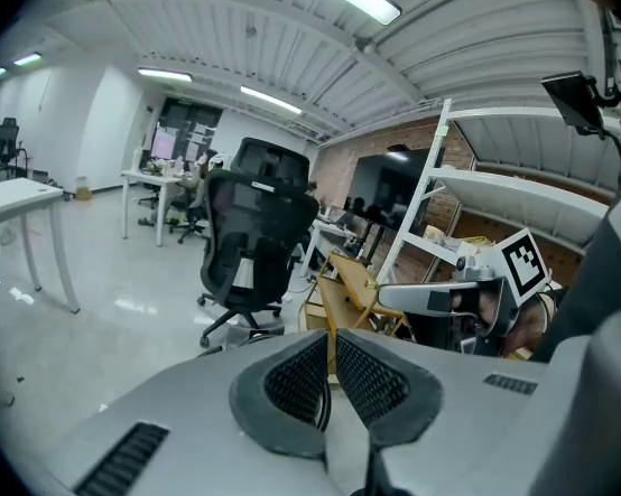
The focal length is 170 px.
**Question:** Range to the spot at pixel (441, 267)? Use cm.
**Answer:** 122.4 cm

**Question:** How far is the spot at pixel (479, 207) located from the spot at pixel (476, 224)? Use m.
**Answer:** 0.164 m

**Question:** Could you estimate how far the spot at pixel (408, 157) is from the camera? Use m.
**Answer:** 1.225 m

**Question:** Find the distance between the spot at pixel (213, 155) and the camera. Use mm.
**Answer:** 1883 mm

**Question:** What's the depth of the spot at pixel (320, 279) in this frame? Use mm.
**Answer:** 1304 mm

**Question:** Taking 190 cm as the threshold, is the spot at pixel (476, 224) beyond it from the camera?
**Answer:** no

